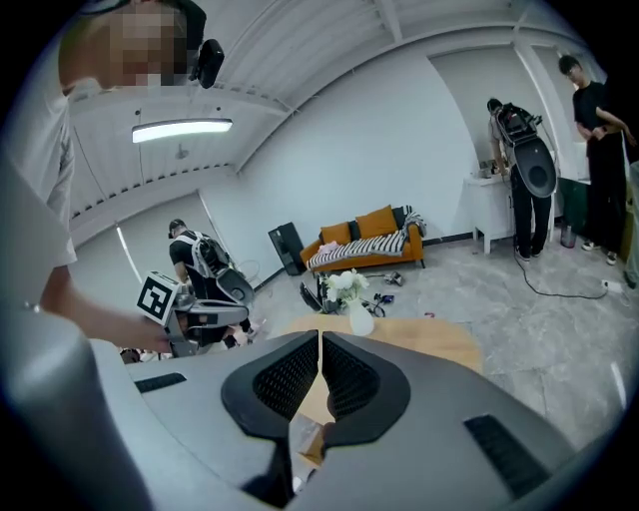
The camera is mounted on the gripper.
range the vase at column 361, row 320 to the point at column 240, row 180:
3.7 m
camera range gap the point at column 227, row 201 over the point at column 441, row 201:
1.2 m
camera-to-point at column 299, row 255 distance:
2.9 m
